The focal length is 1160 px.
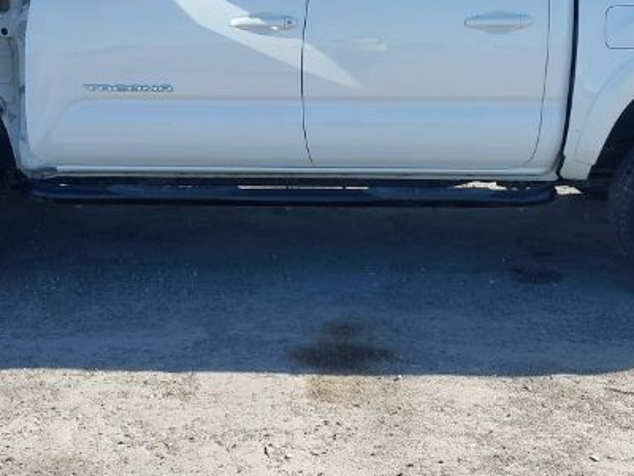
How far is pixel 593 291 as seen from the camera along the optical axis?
5.66 meters

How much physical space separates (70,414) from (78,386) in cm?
26

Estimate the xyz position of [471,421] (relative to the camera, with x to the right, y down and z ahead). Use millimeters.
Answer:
(557, 654, 4238)

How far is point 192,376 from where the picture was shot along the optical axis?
4652 millimetres

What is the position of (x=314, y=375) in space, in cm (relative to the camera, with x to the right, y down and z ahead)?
(-1, 54, 466)

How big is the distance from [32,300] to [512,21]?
258cm

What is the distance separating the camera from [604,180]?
224 inches

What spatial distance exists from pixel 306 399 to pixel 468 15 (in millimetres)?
1935

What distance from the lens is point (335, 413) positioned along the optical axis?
14.2ft

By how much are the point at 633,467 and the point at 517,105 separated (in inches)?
77.2

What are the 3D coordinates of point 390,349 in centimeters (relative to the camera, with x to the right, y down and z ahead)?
(31, 46, 491)

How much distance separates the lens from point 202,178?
5.68m

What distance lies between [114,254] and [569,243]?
2488mm

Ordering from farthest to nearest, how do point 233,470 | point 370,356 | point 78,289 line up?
point 78,289 → point 370,356 → point 233,470

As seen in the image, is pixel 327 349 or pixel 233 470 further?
pixel 327 349

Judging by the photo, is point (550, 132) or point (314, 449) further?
point (550, 132)

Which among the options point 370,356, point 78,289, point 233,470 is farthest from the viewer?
point 78,289

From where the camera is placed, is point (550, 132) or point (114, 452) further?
point (550, 132)

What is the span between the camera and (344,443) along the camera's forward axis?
13.4 ft

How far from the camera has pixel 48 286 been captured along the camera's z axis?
18.9ft

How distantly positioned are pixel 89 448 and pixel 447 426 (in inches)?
49.0

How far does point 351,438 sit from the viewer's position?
13.5ft

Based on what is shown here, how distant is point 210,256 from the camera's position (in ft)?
20.4
